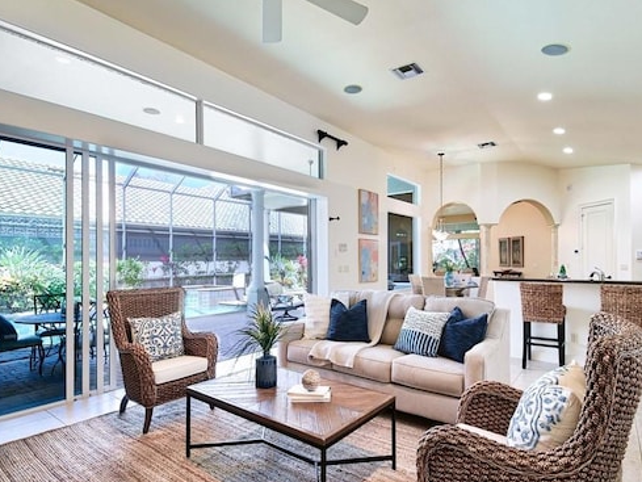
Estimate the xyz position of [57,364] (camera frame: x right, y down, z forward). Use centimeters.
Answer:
(-243, 115, 380)

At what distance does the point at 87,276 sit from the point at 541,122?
604 cm

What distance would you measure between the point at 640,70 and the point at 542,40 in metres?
1.19

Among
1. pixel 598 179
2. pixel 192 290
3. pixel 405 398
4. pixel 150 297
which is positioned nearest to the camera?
pixel 405 398

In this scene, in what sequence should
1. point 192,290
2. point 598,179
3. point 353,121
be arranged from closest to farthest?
point 192,290 → point 353,121 → point 598,179

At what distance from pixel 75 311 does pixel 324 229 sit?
11.2 feet

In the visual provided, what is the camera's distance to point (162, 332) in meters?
3.58

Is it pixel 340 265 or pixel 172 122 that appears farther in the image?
pixel 340 265

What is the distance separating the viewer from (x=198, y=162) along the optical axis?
4.42m

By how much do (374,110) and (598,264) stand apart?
6.07m

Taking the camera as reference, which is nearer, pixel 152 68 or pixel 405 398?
pixel 405 398

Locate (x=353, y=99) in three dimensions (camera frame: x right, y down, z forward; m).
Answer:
(0.43, -1.83, 5.22)

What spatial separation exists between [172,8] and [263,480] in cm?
366

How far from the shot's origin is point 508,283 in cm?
535

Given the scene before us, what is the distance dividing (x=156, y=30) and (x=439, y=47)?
8.70 feet

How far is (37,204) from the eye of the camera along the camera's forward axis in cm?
372

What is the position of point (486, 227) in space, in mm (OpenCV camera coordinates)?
(3555, -277, 8418)

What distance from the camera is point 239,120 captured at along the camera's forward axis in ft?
16.5

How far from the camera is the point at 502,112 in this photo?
5431 millimetres

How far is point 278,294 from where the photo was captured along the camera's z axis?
5851 millimetres

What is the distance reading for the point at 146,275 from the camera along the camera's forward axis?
14.6 feet

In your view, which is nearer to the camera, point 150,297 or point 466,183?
point 150,297

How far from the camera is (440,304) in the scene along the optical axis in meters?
3.65
